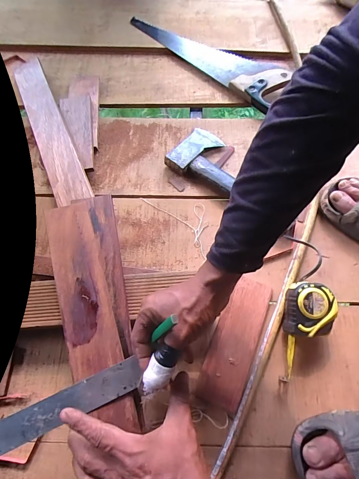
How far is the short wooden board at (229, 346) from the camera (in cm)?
43.3
